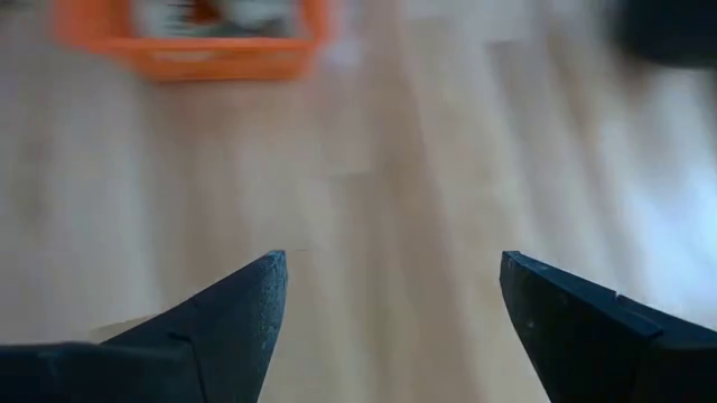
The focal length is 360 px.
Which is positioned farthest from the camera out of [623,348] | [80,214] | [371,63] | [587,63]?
[587,63]

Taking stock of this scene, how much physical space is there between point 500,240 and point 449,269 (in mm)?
37

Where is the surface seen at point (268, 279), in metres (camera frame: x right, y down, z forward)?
(-0.023, 0.019, 0.089)

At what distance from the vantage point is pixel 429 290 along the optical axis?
207 millimetres

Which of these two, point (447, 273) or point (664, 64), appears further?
point (664, 64)

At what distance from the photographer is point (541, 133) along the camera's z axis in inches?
9.25

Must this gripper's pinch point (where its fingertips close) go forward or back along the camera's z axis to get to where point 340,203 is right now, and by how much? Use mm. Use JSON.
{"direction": "forward", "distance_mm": 99}

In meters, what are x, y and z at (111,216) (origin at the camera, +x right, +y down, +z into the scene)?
(-0.133, 0.007, 0.190)

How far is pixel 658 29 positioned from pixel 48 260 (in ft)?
1.22

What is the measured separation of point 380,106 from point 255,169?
0.08 metres

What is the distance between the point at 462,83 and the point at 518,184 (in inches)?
2.90

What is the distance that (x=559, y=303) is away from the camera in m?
0.08

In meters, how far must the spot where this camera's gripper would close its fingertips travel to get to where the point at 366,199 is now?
0.10

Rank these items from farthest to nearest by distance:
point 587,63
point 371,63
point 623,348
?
point 587,63 → point 371,63 → point 623,348

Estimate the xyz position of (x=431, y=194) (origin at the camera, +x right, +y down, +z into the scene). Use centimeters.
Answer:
(4.2, -0.5, 21.7)

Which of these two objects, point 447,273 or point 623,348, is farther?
point 447,273

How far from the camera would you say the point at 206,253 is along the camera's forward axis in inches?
7.62

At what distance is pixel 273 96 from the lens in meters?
0.21

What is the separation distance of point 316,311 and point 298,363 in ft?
0.09

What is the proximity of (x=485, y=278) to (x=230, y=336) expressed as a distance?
0.17 metres

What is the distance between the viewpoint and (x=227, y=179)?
0.20 m

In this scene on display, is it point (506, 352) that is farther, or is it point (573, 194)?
point (573, 194)

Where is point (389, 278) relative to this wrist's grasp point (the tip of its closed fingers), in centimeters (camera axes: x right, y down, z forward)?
(0.5, 2.4, 9.6)

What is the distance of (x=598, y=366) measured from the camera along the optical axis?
6.8 cm

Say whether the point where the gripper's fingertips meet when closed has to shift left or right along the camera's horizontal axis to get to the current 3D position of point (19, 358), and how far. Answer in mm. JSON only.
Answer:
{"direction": "left", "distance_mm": 44}

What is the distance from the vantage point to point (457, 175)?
0.22 m

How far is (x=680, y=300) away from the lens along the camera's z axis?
0.750 feet
